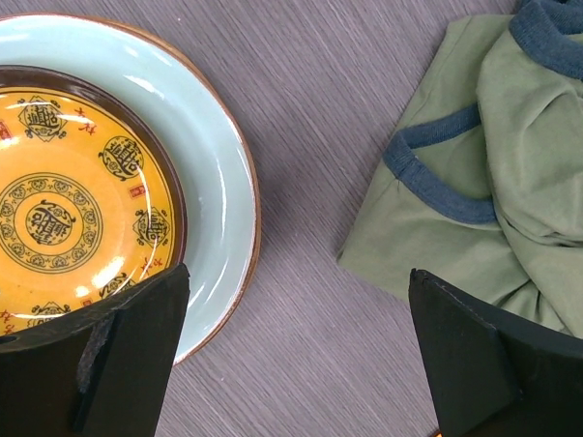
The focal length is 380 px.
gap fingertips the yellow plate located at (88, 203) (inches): 5.1
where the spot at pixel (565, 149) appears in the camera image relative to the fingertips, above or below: above
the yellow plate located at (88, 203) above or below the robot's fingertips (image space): above
